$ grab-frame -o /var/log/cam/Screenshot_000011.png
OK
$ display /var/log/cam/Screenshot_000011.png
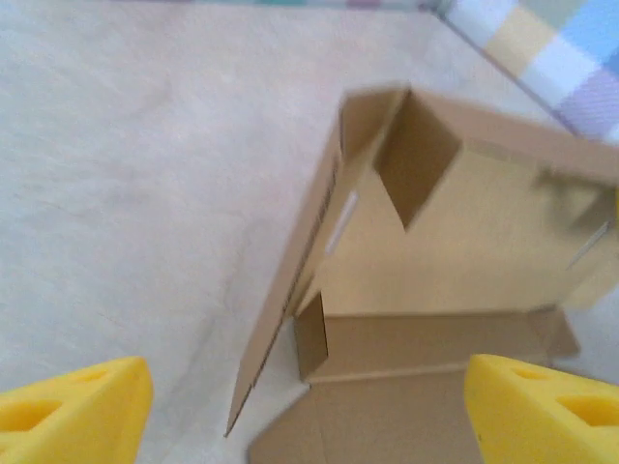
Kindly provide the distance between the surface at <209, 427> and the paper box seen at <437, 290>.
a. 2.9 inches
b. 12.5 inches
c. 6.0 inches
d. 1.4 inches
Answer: c
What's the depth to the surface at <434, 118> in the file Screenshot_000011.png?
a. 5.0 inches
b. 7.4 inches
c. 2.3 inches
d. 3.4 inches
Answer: a
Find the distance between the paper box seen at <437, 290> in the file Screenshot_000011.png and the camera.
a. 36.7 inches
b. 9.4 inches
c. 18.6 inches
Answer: b
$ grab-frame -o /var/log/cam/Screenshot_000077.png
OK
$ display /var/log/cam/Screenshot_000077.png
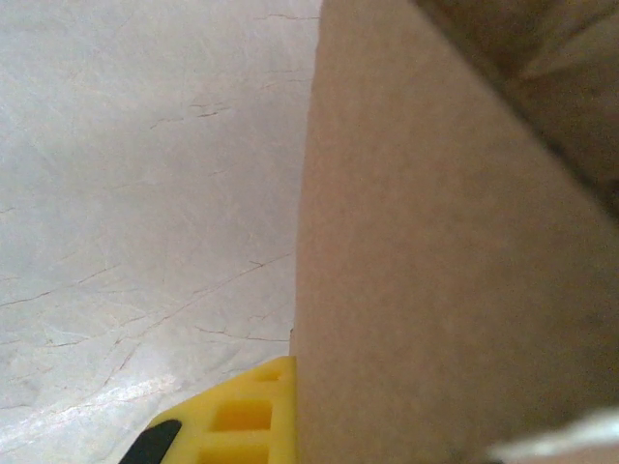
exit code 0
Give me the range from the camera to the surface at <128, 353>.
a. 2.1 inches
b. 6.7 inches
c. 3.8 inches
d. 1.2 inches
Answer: b
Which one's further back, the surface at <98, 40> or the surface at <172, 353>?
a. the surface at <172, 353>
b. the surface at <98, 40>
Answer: a
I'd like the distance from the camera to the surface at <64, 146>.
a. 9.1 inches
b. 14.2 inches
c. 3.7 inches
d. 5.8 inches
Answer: d
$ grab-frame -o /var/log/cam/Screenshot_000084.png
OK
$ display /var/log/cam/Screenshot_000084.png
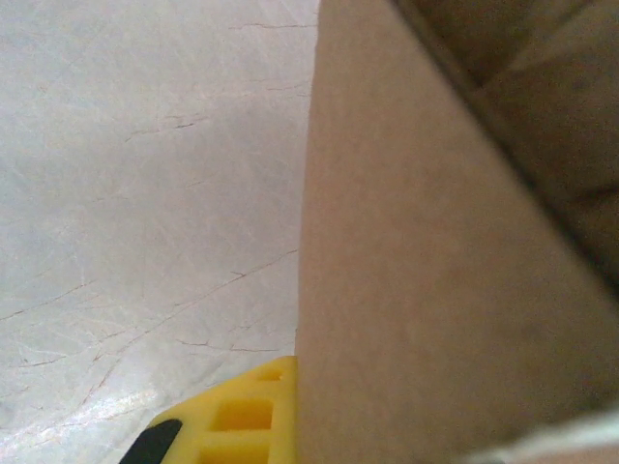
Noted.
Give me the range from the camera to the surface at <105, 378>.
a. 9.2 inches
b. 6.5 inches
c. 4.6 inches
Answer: b
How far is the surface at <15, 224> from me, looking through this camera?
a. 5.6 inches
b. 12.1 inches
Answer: a
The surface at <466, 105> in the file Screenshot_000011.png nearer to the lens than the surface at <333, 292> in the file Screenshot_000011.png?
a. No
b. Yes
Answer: b
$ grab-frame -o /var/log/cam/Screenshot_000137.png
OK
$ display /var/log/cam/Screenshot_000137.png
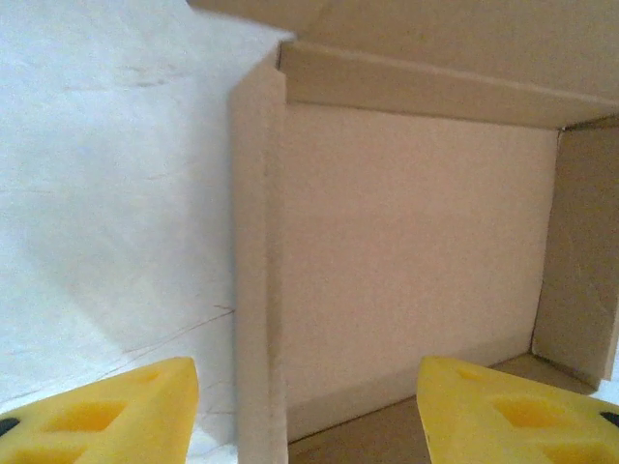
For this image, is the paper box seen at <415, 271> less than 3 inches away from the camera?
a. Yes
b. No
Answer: b
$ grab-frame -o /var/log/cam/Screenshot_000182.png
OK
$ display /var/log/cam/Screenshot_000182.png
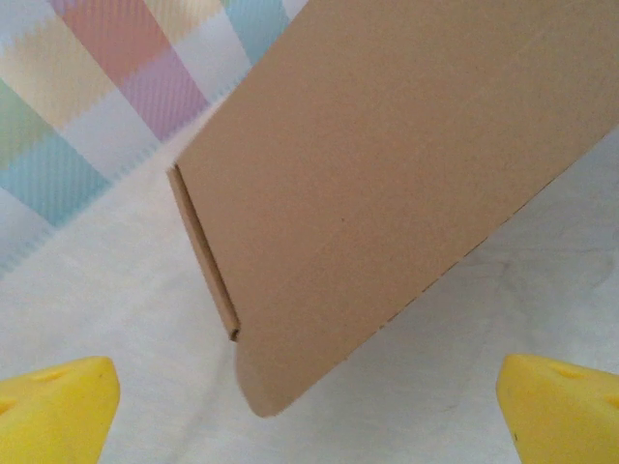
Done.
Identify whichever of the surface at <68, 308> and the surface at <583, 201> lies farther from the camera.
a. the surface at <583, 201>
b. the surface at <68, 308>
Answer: b
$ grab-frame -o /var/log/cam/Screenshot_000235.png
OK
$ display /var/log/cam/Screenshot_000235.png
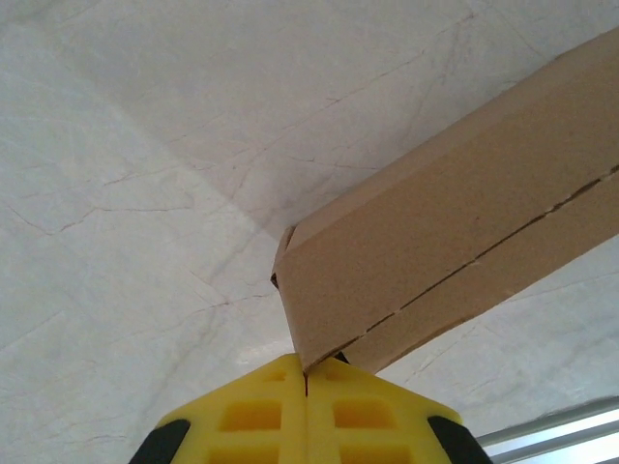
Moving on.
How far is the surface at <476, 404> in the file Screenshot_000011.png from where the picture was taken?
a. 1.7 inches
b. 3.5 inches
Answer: b
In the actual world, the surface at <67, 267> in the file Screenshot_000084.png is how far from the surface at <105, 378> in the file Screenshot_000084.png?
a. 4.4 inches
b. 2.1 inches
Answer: b
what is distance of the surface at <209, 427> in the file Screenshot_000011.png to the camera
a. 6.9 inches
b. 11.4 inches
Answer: a
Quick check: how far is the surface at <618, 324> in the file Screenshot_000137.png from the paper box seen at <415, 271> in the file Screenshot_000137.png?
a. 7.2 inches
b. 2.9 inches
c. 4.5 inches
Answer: c
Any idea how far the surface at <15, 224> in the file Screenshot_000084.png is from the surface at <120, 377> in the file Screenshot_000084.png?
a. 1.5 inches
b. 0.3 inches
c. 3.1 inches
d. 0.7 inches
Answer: c
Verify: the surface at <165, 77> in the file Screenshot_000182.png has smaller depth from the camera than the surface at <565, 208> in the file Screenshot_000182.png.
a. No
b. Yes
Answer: a
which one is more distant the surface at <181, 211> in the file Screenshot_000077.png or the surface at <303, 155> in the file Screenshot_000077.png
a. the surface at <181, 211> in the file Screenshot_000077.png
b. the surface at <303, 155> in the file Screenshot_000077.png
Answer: b
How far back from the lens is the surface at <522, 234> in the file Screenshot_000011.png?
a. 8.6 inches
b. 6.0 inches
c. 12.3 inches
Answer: a
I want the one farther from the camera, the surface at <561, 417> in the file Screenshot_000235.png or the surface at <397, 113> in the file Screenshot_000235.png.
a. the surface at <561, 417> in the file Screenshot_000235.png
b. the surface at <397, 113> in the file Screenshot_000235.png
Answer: a
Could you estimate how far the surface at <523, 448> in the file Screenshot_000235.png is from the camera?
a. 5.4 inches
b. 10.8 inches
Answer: b
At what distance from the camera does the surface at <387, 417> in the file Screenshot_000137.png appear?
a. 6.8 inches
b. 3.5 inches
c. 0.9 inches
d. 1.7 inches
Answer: a
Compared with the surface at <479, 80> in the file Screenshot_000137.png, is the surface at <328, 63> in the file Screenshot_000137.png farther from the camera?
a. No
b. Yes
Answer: a
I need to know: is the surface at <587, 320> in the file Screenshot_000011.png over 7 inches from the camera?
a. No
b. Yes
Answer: b
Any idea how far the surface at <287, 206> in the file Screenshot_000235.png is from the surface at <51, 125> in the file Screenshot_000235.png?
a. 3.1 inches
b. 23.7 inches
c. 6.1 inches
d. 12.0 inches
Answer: c
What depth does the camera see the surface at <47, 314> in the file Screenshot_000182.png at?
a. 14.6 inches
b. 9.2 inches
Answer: a
